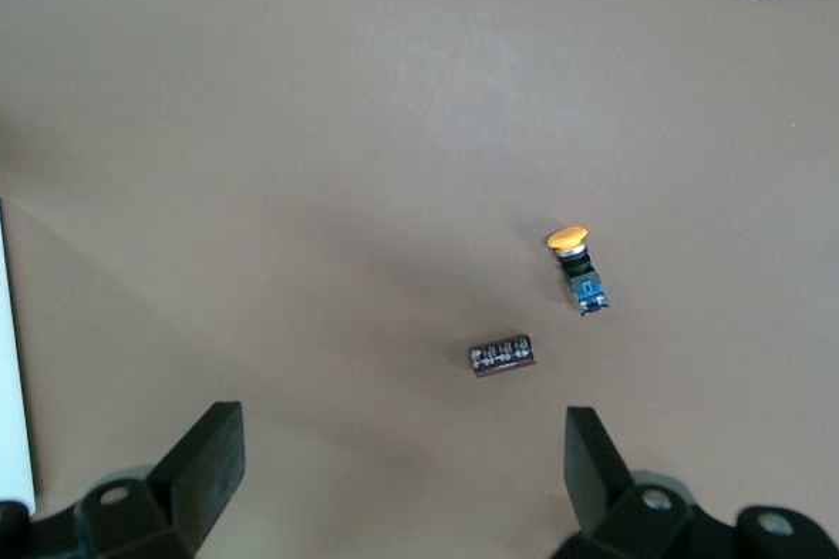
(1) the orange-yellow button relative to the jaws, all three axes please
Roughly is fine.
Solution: Right 13 centimetres, up 0 centimetres, forward 35 centimetres
